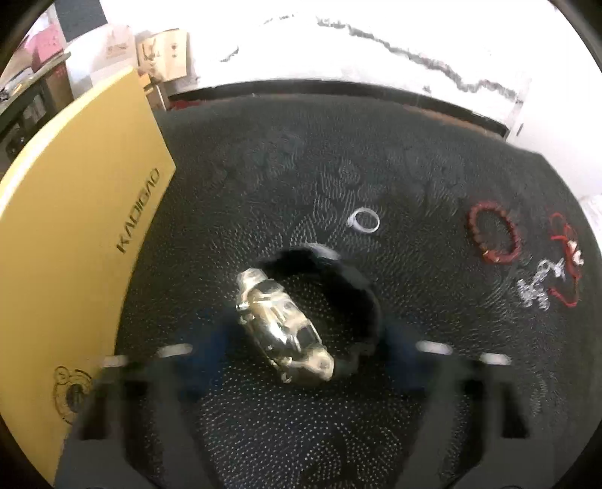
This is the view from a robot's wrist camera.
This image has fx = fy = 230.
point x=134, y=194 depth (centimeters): 12.8
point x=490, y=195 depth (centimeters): 16.9
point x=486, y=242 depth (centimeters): 14.2
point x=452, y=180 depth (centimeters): 17.6
